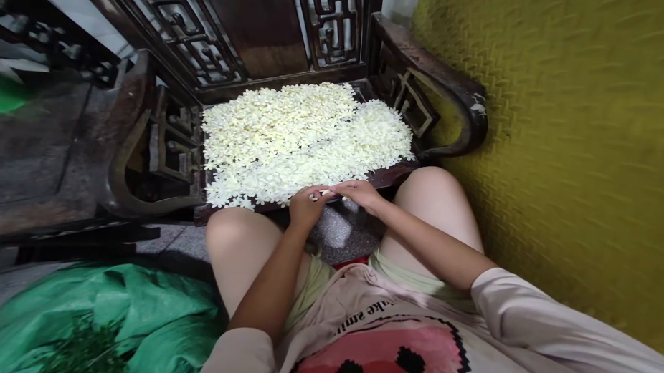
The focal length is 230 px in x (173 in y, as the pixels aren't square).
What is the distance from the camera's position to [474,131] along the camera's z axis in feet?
1.156

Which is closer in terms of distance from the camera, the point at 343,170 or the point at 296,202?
the point at 296,202

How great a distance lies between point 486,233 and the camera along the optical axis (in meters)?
0.480

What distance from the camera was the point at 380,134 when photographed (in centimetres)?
55.7

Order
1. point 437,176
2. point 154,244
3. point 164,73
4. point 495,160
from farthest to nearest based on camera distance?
point 154,244, point 164,73, point 437,176, point 495,160

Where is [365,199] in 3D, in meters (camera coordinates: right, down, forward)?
(0.063, 0.031, 0.425)

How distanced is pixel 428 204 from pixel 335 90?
524 mm

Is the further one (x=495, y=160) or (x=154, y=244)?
(x=154, y=244)

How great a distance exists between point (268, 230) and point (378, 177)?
12.22 inches

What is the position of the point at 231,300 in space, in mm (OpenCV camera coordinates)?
(-162, 241, 398)

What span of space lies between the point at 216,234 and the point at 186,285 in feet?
0.848

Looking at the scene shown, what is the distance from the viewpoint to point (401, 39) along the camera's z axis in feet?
1.490

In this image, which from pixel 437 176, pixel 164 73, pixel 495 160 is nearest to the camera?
pixel 495 160

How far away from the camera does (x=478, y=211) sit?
0.484 m

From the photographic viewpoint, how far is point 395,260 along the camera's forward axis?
1.416 feet

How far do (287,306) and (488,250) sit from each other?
414 mm

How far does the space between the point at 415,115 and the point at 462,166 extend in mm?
193

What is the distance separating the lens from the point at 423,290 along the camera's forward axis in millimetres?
382

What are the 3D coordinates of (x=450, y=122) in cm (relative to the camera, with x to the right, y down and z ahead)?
(27.1, -19.4, 49.7)

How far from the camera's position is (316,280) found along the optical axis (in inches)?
16.52

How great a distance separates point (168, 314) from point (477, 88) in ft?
2.549

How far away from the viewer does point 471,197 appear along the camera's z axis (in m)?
0.488

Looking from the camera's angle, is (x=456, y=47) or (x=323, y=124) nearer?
(x=456, y=47)
